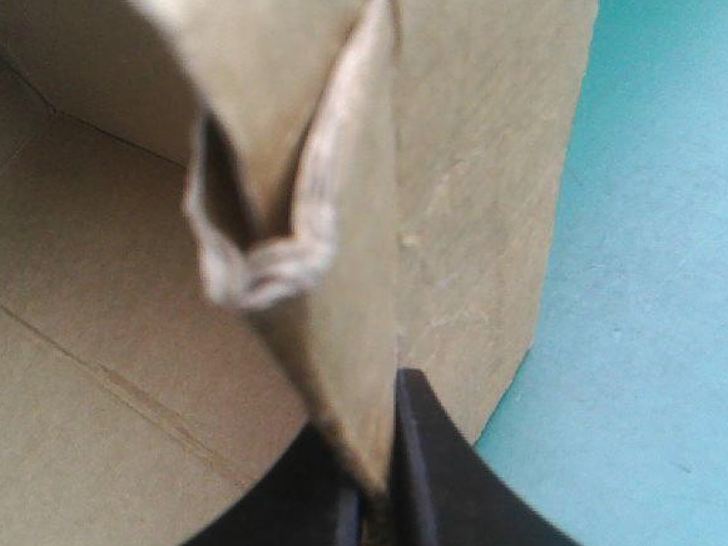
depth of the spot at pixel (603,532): 20.6 cm
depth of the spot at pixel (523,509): 7.5 cm
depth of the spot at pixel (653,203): 25.1 cm
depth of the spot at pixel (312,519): 7.2 cm
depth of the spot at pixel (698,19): 28.5 cm
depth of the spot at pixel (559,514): 21.2 cm
